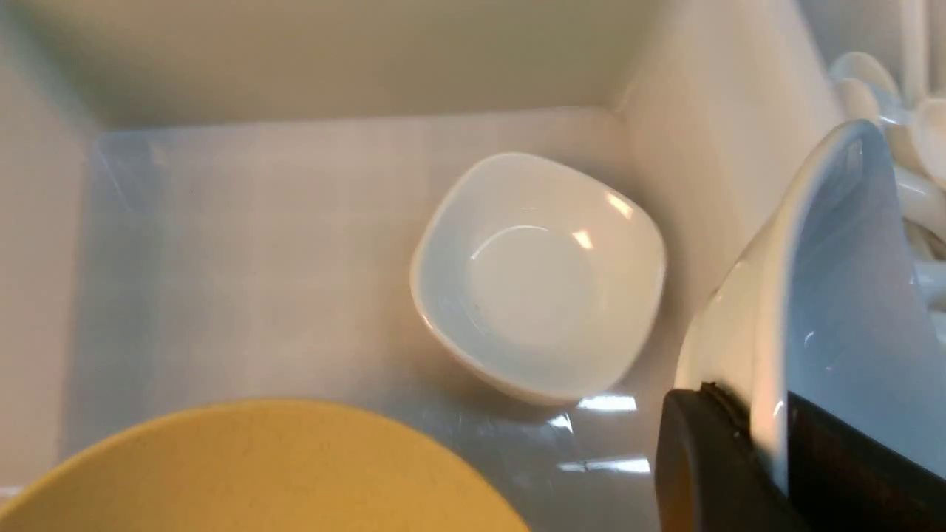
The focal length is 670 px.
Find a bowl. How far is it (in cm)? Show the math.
Pixel: (540, 264)
Edges: (431, 221), (646, 338)
Size in pixels = sqrt((646 - 431)^2 + (338 - 221)^2) = 245 px
True size: about 12.7 cm
Distance from the camera = focal length * true size / size in pixels = 670 * 12.7 / 245 = 34.7 cm
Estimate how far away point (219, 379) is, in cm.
35.4
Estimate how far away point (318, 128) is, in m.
0.42
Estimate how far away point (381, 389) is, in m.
0.36
